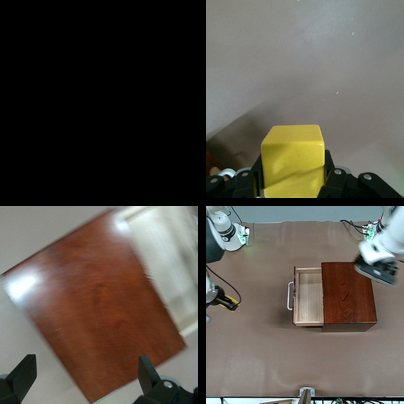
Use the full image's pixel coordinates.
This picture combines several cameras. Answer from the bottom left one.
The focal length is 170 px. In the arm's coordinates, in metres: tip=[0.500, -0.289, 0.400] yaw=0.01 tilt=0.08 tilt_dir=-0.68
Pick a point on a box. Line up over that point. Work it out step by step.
Box: pixel (97, 323)
Spot straight below the gripper: (87, 315)
Offset right in the image: about 0.019 m
Offset up in the image: about -0.017 m
Image right, in the arm's axes = (cos(yaw), sin(yaw)) = (cos(0.01), sin(0.01)) = (1.000, 0.010)
Image up, in the arm's axes = (-sin(yaw), cos(yaw)) = (-0.010, 1.000)
Move = offset right * image right + offset up * image up = 0.019 * (1.000, 0.010) + (-0.017) * (-0.010, 1.000) = (0.019, -0.017) m
Goal = tip + move = (0.500, -0.289) + (0.019, -0.017) = (0.519, -0.306) m
Length of the move = sqrt(0.019^2 + (-0.017)^2) = 0.025 m
Lined up before the move (within 0.02 m)? 0.025 >= 0.02, so no
